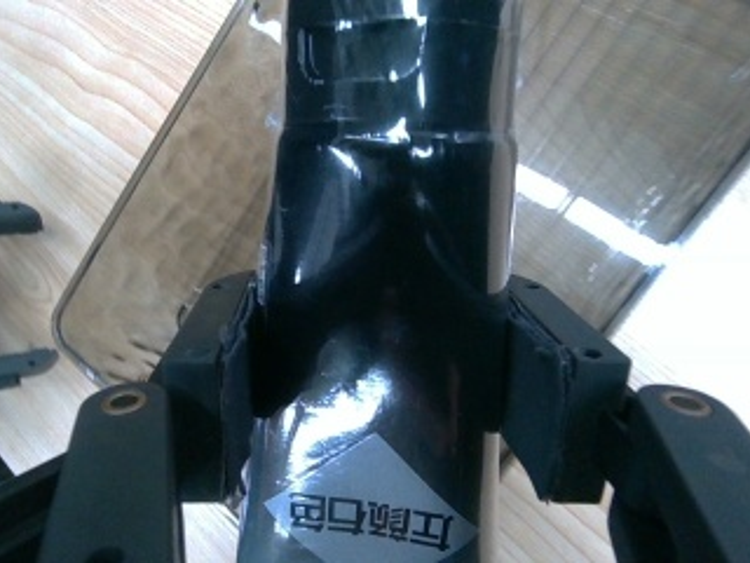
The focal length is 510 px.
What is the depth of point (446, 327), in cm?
7.8
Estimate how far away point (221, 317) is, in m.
0.081
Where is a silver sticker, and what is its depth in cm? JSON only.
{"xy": [359, 510], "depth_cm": 7.8}
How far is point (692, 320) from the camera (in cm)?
18.7
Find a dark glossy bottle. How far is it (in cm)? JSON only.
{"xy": [378, 385], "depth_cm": 7.8}
